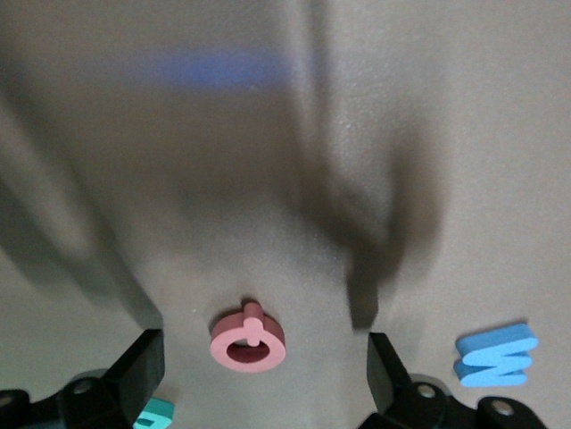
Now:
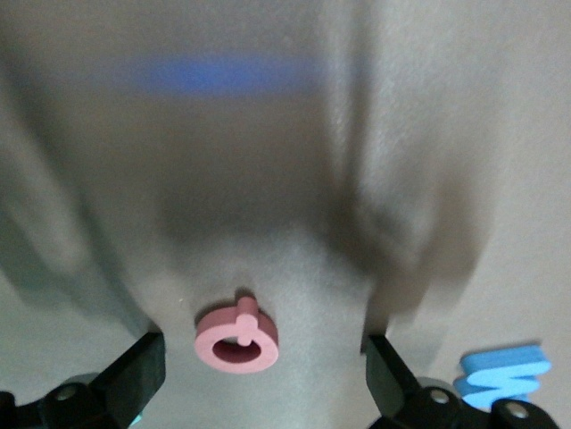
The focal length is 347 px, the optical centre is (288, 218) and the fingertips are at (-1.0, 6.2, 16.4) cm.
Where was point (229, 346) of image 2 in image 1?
[241, 348]
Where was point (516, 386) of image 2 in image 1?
[509, 363]
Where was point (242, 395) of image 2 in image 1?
[257, 393]
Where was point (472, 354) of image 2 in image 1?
[465, 337]
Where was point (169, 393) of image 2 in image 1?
[194, 396]
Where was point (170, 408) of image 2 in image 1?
[196, 410]
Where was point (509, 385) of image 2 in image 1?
[503, 363]
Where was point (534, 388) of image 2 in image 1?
[528, 363]
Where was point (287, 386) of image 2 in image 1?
[298, 381]
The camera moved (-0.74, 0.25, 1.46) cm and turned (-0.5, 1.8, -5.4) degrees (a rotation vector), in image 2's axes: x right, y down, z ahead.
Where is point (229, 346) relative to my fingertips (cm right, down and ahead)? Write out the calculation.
In image 1: (241, 348)
Lens distortion: small
Corrected for the turn = (241, 348) rotated by (0.5, -1.8, 5.4) degrees = (218, 340)
Parallax in x = 218 - 229 = -11 px
Pixels from centre = 218 - 288 = -70 px
Depth = (focal length * move right - pixels from centre * move ahead) / parallax = (347 * (-0.74) - (-70) * 1.46) / (-11) = (-256.78 - (-102.2)) / (-11) = -154.58 / (-11) = 14.1 cm
Right of the camera = (x - centre x) * depth / focal length = (229 - 288) * 14.1 / 347 = -2.4 cm
Down from the camera = (y - centre y) * depth / focal length = (346 - 218) * 14.1 / 347 = 5.2 cm
From the fingertips = (right, down, depth) - fingertips = (-2.4, 5.2, 14.1) - (-1.0, 6.2, 16.4) = (-1.4, -1.0, -2.3) cm
Between the fingers? maybe
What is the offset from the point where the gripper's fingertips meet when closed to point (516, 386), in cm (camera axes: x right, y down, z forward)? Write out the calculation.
In image 1: (509, 363)
Lens distortion: small
Corrected for the turn = (509, 363) rotated by (0.5, -1.8, 5.4) degrees = (479, 376)
Parallax in x = 479 - 516 = -37 px
Pixels from centre = 479 - 288 = 191 px
Depth = (focal length * move right - pixels from centre * move ahead) / parallax = (347 * (-0.74) - 191 * 1.46) / (-37) = (-256.78 - 278.86) / (-37) = -535.64 / (-37) = 14.5 cm
Right of the camera = (x - centre x) * depth / focal length = (516 - 288) * 14.5 / 347 = 9.5 cm
Down from the camera = (y - centre y) * depth / focal length = (386 - 218) * 14.5 / 347 = 7.0 cm
From the fingertips = (right, down, depth) - fingertips = (9.5, 7.0, 14.5) - (-1.0, 6.2, 16.4) = (10.5, 0.8, -1.9) cm
Between the fingers? no
